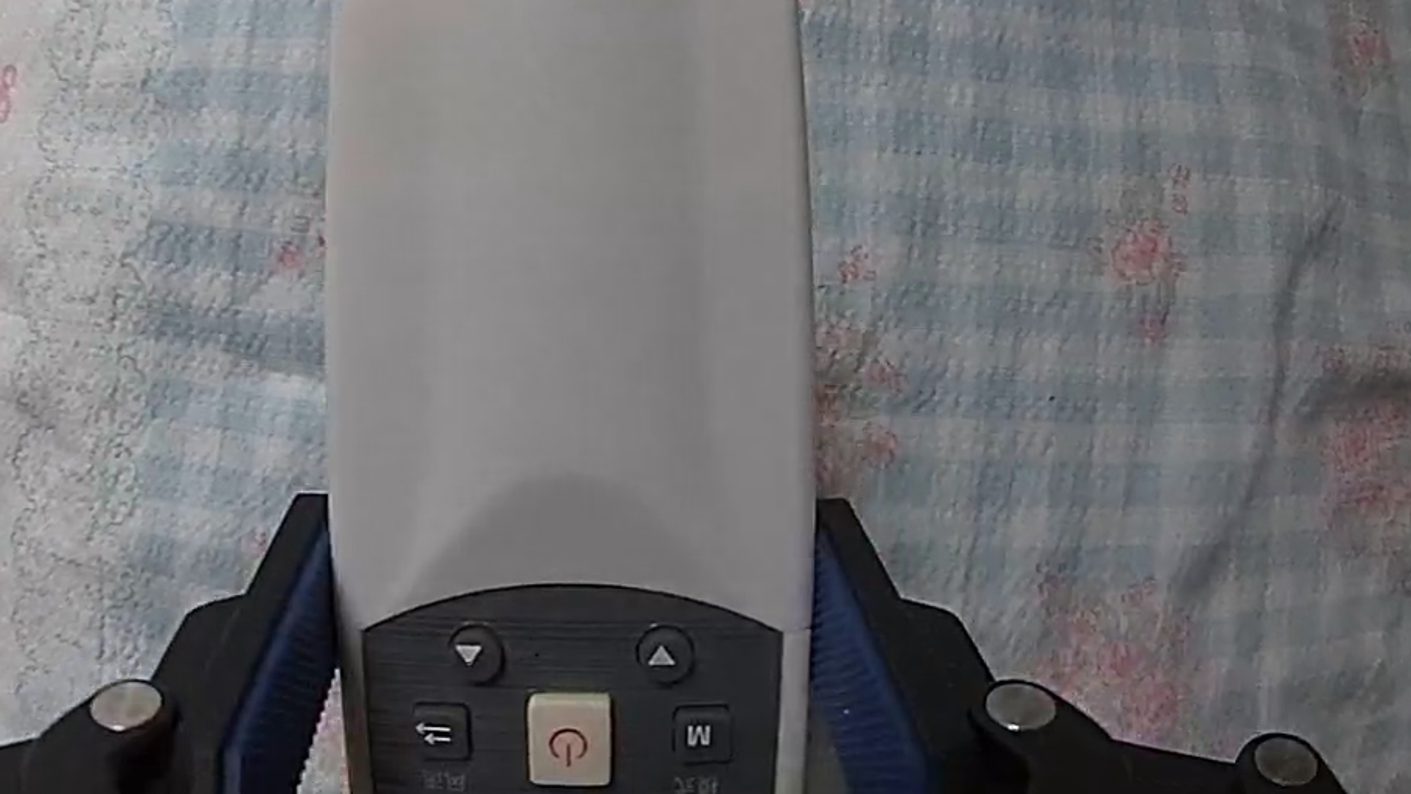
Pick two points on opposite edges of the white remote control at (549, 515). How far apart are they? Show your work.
Actual span ≈ 5.4 cm
Opposite edges: (330, 515), (811, 515)
Apparent span = 811 - 330 = 481 px
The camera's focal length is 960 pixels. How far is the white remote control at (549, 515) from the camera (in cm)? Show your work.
Depth = focal length * actual span / apparent span = 960 * 5.4 / 481 = 10.8 cm
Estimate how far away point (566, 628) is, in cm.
10.0
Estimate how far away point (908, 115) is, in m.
0.198
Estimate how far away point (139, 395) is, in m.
0.215
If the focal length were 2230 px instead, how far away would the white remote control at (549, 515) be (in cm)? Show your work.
Depth = focal length * actual span / apparent span = 2230 * 5.4 / 481 = 25.0 cm
